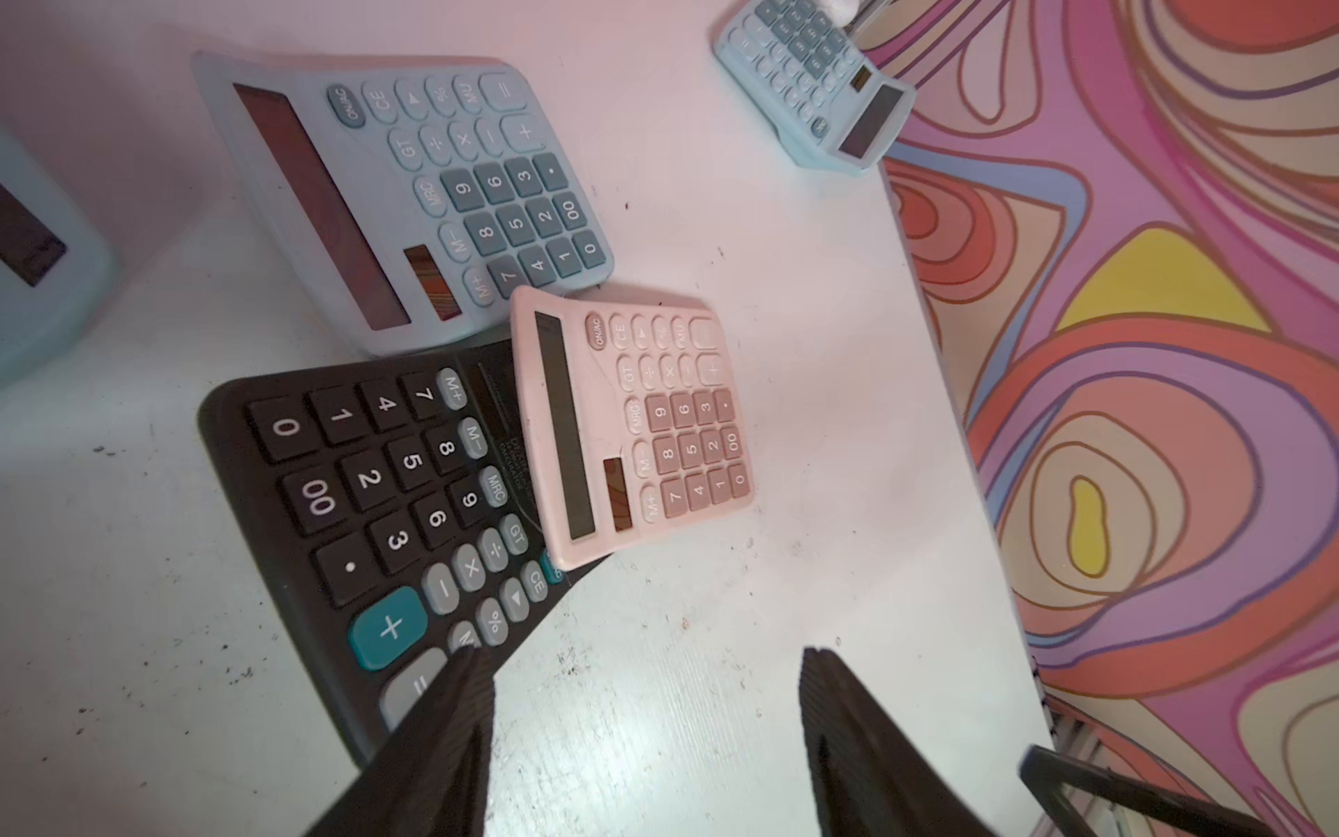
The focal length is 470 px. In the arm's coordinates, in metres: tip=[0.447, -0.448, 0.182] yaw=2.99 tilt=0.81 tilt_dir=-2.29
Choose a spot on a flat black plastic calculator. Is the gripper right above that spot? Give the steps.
Flat black plastic calculator: at (376, 507)
Going straight down, the gripper lands at: (532, 588)
Offset right in the image ≈ -0.059 m
Offset up in the image ≈ 0.033 m
Image right, in the arm's axes = (cos(yaw), sin(yaw)) = (cos(2.99), sin(2.99)) = (-0.989, 0.151)
Image up, in the arm's axes = (-sin(yaw), cos(yaw)) = (-0.151, -0.989)
Move = offset right × image right + offset up × image up = -0.059 × (-0.989, 0.151) + 0.033 × (-0.151, -0.989) = (0.053, -0.042) m
Goal = tip + move = (0.447, -0.448) + (0.053, -0.042) = (0.500, -0.490) m
Length of the move = √(0.053² + (-0.042)²) = 0.068 m
Lined up (within 0.02 m)? 0.068 ≥ 0.02, so no
